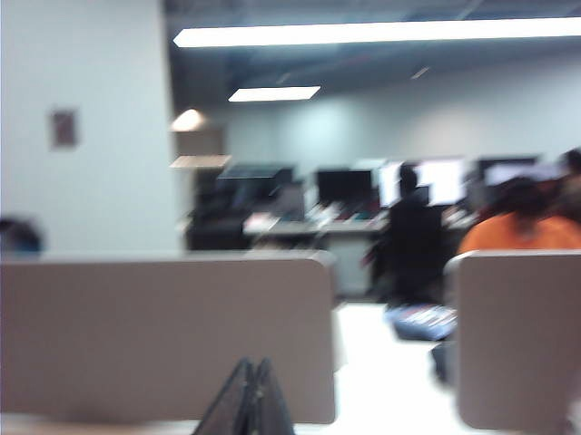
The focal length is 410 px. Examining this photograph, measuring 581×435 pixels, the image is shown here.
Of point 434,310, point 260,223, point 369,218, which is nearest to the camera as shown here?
point 434,310

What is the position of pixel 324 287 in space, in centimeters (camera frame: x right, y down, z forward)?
(4.8, 12.0, 68.9)

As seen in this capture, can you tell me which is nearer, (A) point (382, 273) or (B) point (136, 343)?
(B) point (136, 343)

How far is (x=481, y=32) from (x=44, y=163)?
10.906ft

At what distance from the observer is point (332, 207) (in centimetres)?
407.3

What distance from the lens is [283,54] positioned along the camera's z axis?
436.0 cm

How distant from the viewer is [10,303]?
2.426 feet

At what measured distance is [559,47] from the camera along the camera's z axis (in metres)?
3.777

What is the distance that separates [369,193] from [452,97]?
123.0 centimetres

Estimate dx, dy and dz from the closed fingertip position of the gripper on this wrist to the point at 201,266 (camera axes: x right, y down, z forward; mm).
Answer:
(-151, 49, 602)

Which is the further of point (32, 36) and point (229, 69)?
point (229, 69)

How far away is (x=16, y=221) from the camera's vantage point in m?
1.286

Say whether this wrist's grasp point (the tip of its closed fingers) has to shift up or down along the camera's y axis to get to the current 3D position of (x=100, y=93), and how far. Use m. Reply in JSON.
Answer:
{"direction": "up", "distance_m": 0.698}

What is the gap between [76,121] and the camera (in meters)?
2.177

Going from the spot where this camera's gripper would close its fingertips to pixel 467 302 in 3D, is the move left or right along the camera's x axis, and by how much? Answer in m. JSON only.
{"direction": "right", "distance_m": 0.296}

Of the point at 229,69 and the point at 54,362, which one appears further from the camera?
the point at 229,69

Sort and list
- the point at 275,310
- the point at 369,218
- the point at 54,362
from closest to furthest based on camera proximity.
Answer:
the point at 275,310
the point at 54,362
the point at 369,218

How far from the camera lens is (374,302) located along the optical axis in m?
3.641

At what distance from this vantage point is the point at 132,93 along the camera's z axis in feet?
7.635

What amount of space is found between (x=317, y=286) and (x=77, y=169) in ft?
6.387

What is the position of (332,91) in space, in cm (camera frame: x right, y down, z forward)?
(38.3, -128.8, 427.9)

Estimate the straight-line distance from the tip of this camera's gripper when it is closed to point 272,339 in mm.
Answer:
647

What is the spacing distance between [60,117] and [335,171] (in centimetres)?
249.3

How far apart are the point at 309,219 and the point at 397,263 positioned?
106.4cm

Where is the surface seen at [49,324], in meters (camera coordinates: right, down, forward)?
(-0.442, 0.195, 0.744)

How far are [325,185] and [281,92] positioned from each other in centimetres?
113.3

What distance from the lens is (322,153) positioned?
432.4cm
